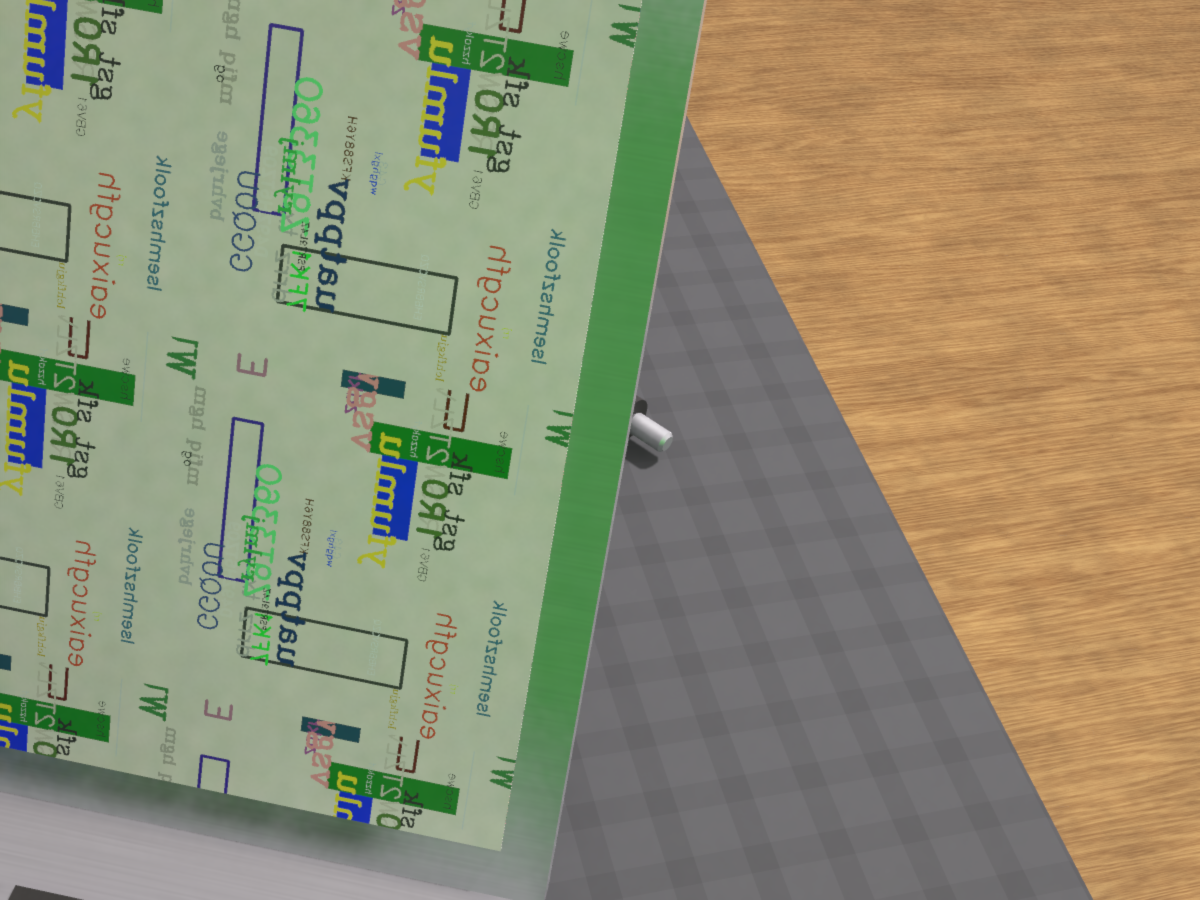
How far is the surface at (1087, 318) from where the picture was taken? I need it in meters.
1.908 meters
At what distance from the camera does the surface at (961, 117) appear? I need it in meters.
2.206 meters
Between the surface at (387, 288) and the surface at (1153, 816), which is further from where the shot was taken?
the surface at (1153, 816)
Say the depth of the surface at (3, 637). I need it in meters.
0.274 meters
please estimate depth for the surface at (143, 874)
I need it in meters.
0.276 meters
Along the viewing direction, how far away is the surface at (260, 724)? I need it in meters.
0.274 meters
